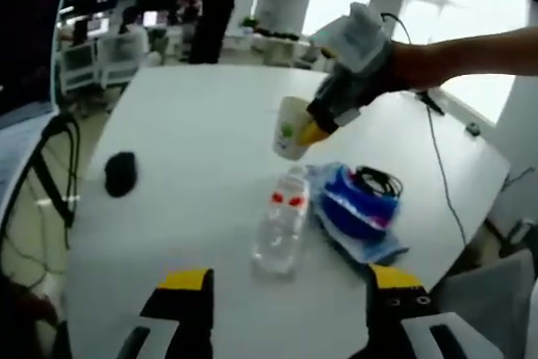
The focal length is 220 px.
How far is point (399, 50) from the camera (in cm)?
20.8
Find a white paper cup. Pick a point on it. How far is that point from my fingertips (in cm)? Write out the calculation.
Where the fingertips would meet: at (286, 259), depth: about 12.4 cm
White paper cup: at (293, 120), depth: about 29.8 cm
Forward = object depth - fingertip depth = 29.8 - 12.4 = 17.4 cm
Right of the fingertips: about 0.7 cm
Down from the fingertips: about -12.4 cm
Distance = sqrt(forward^2 + right^2 + down^2) = sqrt(17.4^2 + 0.7^2 + (-12.4)^2) = 21.4 cm
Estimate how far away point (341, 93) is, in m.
0.254
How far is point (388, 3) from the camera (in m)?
2.241
